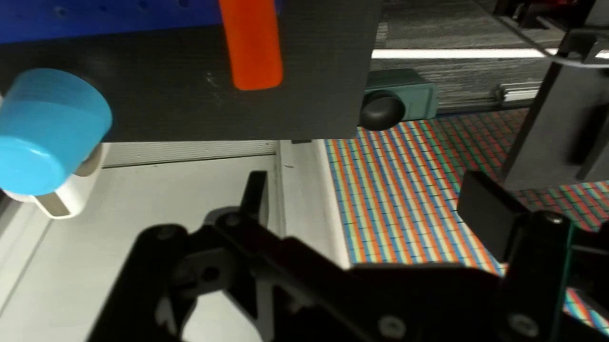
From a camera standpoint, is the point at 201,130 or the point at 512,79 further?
the point at 512,79

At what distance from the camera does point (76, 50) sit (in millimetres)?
287

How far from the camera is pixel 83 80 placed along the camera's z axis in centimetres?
30.1

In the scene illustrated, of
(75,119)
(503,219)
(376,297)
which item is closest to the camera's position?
(376,297)

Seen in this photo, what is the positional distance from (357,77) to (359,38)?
0.038m

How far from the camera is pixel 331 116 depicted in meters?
0.360

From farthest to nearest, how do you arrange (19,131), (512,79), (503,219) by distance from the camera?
(512,79) > (19,131) > (503,219)

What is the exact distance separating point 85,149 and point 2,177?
2.42 inches

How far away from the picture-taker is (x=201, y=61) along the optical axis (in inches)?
12.03

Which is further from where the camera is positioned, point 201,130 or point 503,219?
point 201,130

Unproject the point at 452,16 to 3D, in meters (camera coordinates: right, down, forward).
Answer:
(0.515, -0.538, 1.238)

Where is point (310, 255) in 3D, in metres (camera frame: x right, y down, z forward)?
(0.001, 0.024, 0.094)

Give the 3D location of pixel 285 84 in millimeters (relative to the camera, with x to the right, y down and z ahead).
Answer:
(-21, -79, 330)

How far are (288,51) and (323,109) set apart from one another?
2.74 inches

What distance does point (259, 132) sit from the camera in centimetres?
36.1

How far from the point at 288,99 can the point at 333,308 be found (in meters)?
0.284

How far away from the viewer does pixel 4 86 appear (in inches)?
11.68

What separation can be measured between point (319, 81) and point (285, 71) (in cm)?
3.5

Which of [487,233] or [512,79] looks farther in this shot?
[512,79]

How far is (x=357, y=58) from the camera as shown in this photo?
1.058ft

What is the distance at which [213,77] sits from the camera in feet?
1.039

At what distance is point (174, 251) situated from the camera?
0.100m
